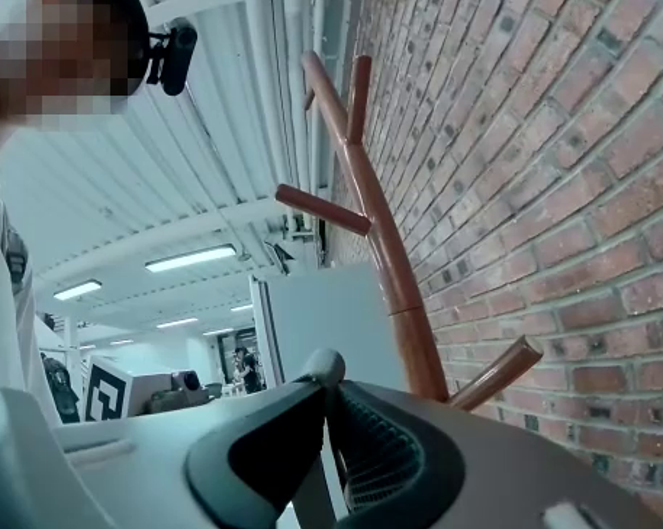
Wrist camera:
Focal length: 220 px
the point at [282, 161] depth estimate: 154.9 centimetres.
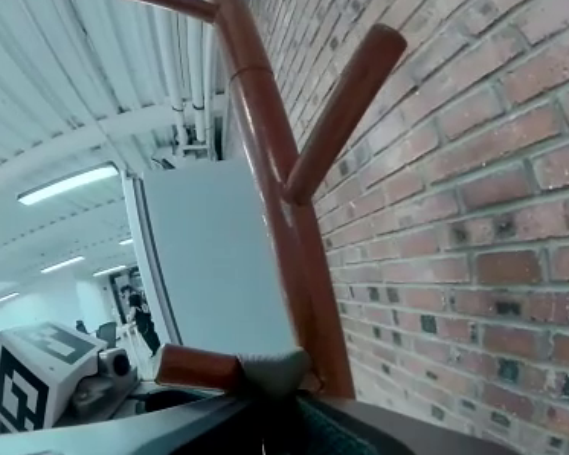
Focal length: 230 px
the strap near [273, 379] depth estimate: 9.0 centimetres.
